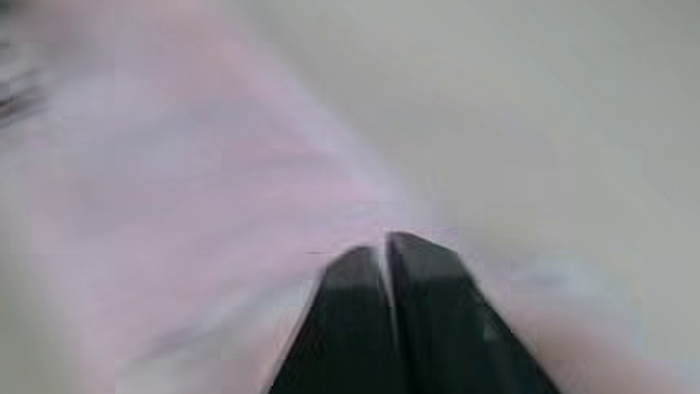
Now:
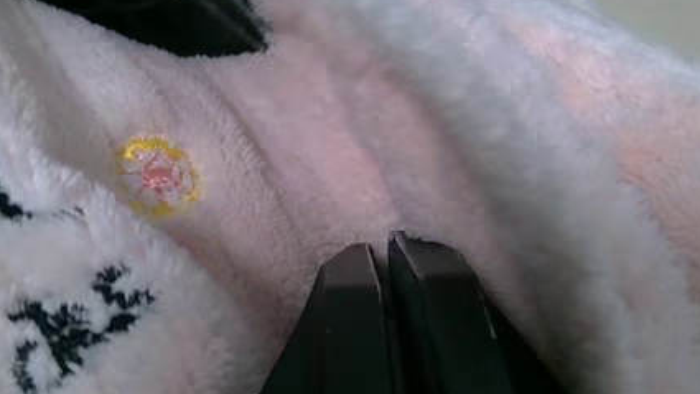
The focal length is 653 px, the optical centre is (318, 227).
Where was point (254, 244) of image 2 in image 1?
[206, 312]
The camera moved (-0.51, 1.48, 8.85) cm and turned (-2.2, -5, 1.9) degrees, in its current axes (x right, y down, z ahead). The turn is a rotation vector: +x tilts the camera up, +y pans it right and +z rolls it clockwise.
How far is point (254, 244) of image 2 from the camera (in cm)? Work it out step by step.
In image 1: (206, 312)
Lens distortion: small
Corrected for the turn = (206, 312) rotated by (2.2, 5, -1.9) degrees = (267, 288)
Shift in y = 288 - 244 = 44 px
Pixels from centre = 288 - 227 = 61 px
Depth = (focal length × move down - pixels from centre × move ahead) / shift = (653 × 1.48 - 61 × 8.85) / 44 = (966.44 - 539.85) / 44 = 426.59 / 44 = 9.7 cm
